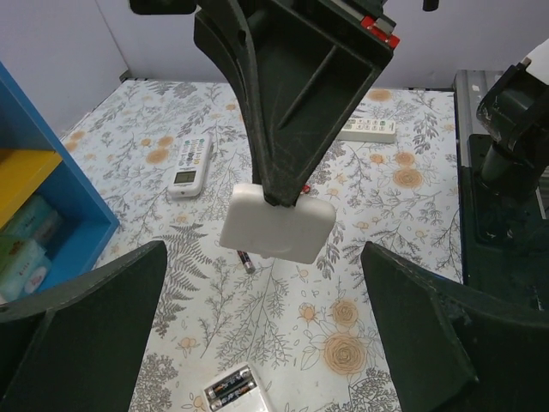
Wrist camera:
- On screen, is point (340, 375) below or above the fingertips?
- Point (340, 375) appears below the fingertips in the photo.
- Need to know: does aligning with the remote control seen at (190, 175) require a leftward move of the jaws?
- Yes.
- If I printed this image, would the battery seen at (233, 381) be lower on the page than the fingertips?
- Yes.
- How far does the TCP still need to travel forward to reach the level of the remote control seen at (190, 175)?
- Along where the gripper points, the separation between its tips and the remote control seen at (190, 175) is 27.5 cm.
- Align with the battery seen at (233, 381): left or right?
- With the gripper as reference, the battery seen at (233, 381) sits to the left.
